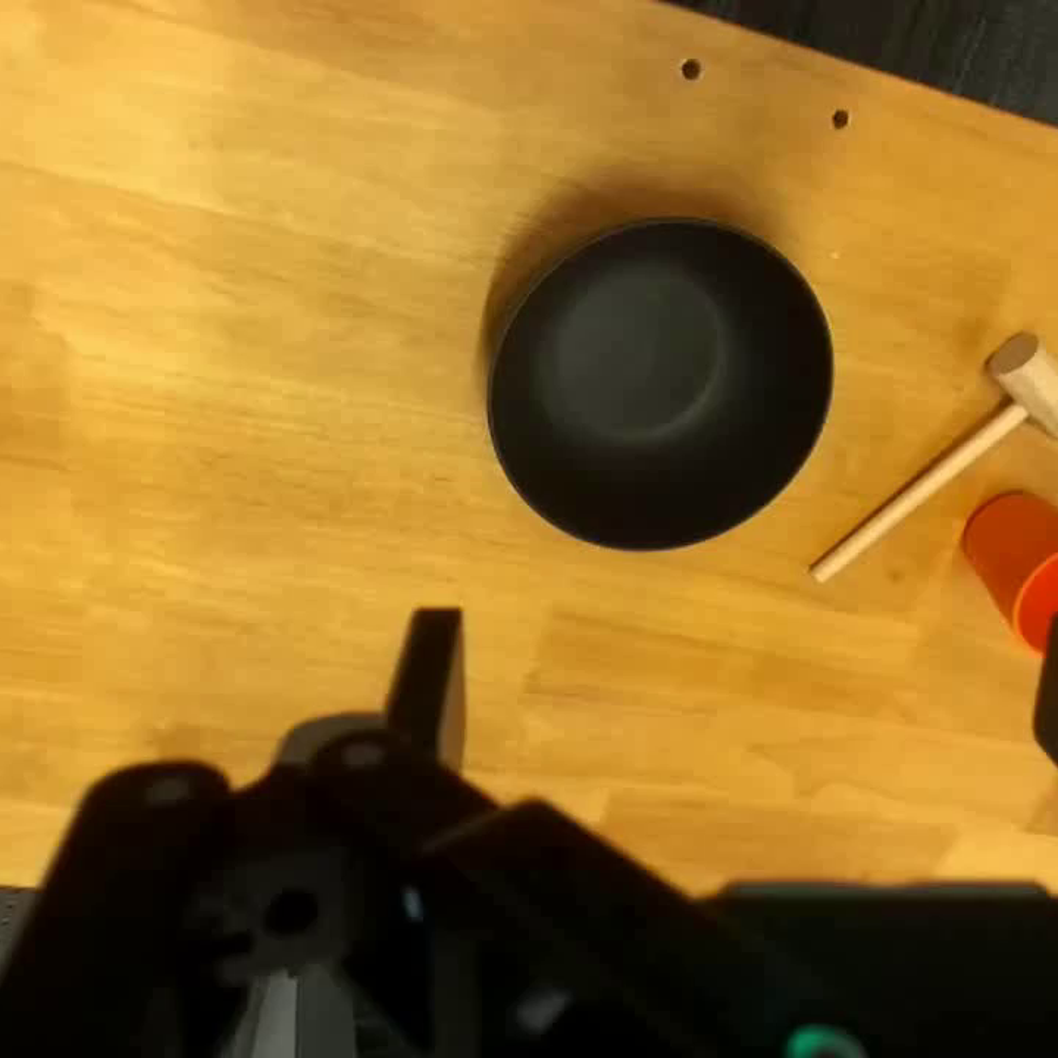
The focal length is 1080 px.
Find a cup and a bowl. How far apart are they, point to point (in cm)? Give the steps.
Cup: pixel (1027, 547), depth ≈ 61.8 cm
Bowl: pixel (657, 492), depth ≈ 59.8 cm
Gap in the image plane ≈ 21.6 cm
Depth gap = 61.8 - 59.8 = 2.0 cm
Total distance = √(gap in the image plane² + depth gap²) = √(21.6² + 2.0²) = 21.7 cm
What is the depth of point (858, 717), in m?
0.72
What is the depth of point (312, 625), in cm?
63.6
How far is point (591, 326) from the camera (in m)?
0.57
